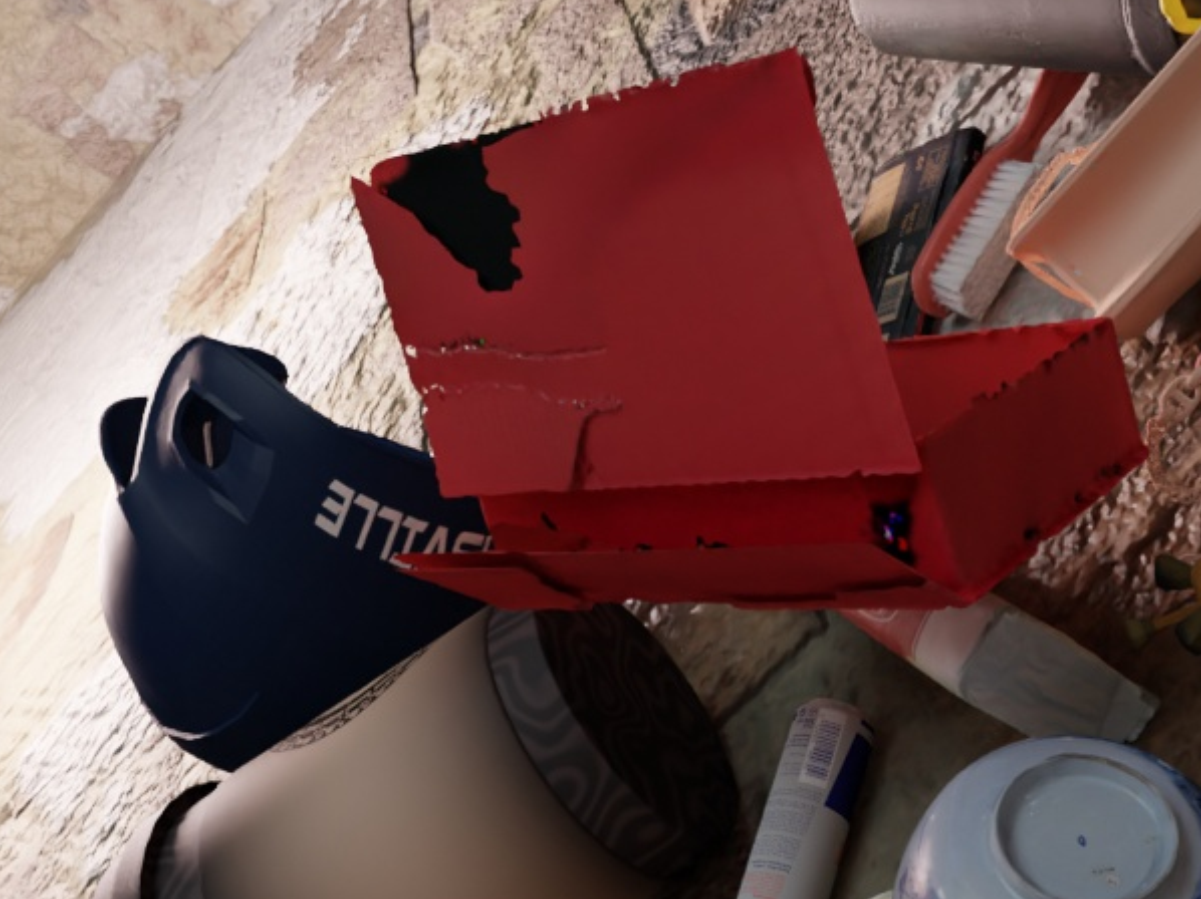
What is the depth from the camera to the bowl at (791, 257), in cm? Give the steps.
Edge pixels: (773, 173), (820, 347)
Physical size across the line of sight ≈ 9.1 cm
Size in the image = sqrt((820 - 773)^2 + (347 - 173)^2) = 180 px
Focal length ≈ 1840 px
Depth = focal length * physical size / size in the image = 1840 * 9.1 / 180 = 93.0 cm
